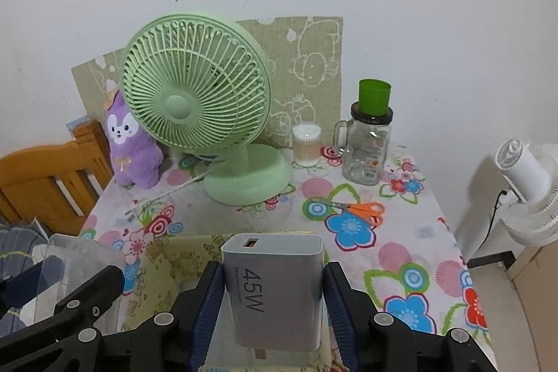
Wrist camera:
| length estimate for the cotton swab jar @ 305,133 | 9 cm |
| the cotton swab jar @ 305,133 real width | 5 cm |
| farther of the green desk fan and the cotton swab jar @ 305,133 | the cotton swab jar |
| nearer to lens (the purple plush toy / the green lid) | the green lid |
